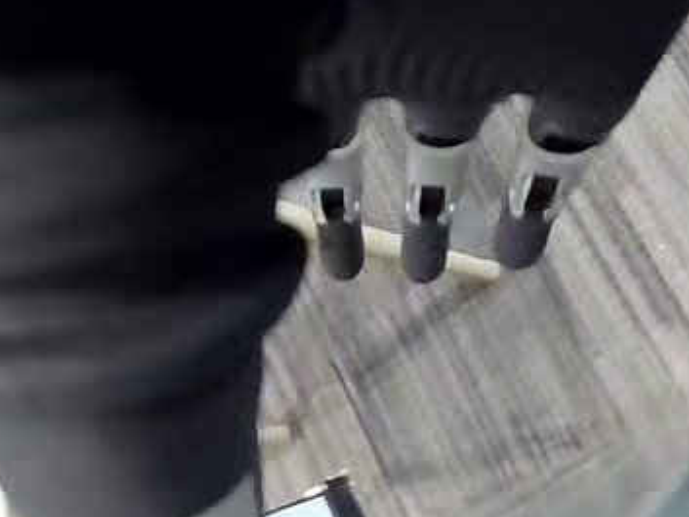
the surface at (465, 342) range from camera: 69.8 cm.
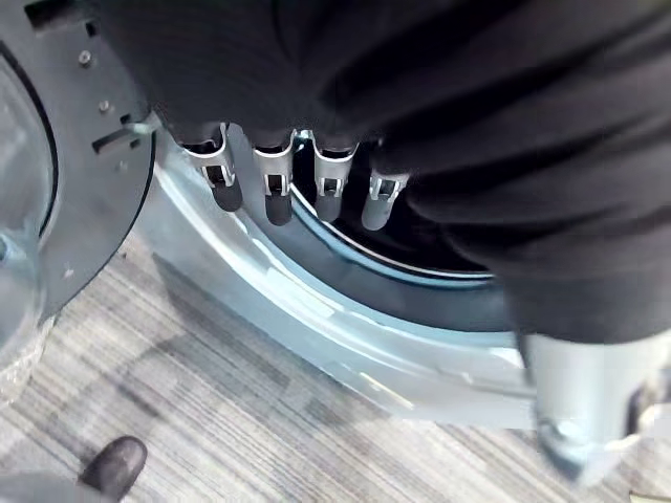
the surface at (207, 235) range from camera: 32.9 cm.
